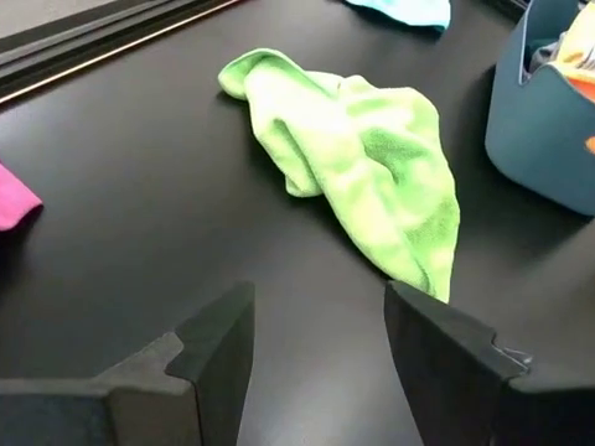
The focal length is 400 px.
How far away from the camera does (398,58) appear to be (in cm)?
49.7

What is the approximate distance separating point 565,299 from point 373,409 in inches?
8.80

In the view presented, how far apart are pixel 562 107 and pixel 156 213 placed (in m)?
0.35

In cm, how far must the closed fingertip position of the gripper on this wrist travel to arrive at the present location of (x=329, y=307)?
20.8

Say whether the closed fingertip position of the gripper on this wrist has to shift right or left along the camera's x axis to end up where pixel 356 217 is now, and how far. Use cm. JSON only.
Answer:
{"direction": "right", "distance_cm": 4.1}

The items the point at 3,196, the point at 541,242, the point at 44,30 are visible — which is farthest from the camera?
the point at 541,242

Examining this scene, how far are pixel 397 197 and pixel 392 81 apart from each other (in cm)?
18.4

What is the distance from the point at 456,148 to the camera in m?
0.44

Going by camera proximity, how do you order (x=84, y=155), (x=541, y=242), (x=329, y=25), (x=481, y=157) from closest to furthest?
(x=84, y=155)
(x=541, y=242)
(x=481, y=157)
(x=329, y=25)

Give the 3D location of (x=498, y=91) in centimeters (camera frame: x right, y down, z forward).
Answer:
(22.3, -14.6, 45.1)

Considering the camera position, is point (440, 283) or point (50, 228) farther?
point (440, 283)

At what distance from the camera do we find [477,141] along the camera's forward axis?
0.46 meters

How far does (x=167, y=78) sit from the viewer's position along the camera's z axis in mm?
388

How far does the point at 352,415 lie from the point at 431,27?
505 mm

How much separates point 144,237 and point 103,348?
85 mm

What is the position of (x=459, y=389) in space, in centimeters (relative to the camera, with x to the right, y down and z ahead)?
(2.8, 2.9, 7.0)

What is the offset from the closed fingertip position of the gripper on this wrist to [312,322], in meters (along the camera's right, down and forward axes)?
(0.005, 0.055, 0.194)

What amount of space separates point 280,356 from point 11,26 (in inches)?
15.03

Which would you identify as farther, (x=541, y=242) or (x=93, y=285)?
(x=541, y=242)

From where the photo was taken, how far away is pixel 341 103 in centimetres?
37.6

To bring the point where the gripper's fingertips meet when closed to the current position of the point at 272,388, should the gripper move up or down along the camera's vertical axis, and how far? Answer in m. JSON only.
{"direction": "down", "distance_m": 0.094}

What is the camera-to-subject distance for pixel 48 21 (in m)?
0.38

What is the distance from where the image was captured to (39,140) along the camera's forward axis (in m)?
0.32

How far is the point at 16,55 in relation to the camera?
1.124ft

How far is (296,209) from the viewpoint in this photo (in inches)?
13.74

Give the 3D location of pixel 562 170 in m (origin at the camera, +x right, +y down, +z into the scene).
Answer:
(0.243, -0.048, 0.375)

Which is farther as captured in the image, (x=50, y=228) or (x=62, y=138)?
(x=62, y=138)
